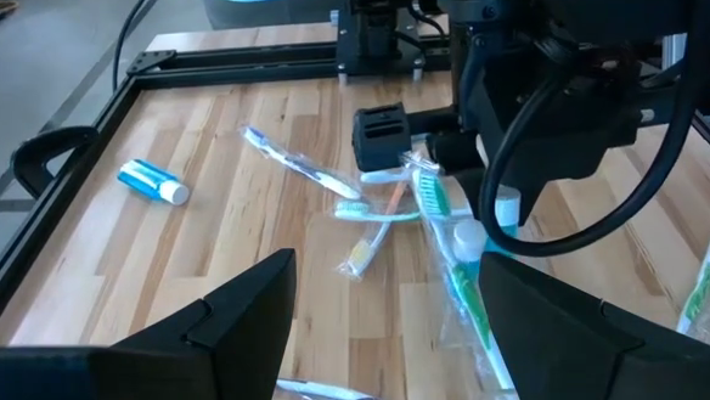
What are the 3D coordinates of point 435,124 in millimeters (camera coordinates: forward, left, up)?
(236, -48, 45)

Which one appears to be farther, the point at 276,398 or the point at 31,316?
the point at 31,316

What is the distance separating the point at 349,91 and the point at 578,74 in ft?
1.366

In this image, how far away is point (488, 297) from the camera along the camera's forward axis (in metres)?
0.102

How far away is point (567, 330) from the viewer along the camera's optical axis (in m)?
0.070

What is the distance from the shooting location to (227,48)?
0.653 meters

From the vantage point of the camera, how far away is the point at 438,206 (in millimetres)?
213

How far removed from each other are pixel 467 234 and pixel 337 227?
0.530ft

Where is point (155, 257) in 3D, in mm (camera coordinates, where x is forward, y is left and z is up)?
(387, 198, -57)

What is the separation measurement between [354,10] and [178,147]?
11.46 inches

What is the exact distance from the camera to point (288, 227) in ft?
1.313

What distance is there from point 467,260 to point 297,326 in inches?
6.10

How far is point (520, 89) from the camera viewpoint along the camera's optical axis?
0.184m

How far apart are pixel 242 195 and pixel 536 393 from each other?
1.290 ft

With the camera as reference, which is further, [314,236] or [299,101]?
[299,101]

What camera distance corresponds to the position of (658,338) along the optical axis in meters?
0.061

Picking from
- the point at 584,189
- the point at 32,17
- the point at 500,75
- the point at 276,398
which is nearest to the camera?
the point at 500,75

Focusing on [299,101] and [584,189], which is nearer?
[584,189]

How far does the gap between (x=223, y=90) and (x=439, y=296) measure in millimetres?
440

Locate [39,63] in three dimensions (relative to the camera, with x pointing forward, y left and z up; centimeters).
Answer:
(246.1, 198.2, 85.5)

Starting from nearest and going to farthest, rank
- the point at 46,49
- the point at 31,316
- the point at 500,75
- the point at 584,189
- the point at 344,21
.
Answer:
the point at 500,75, the point at 31,316, the point at 584,189, the point at 344,21, the point at 46,49

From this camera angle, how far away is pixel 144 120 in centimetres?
54.5

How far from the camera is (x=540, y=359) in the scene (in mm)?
79
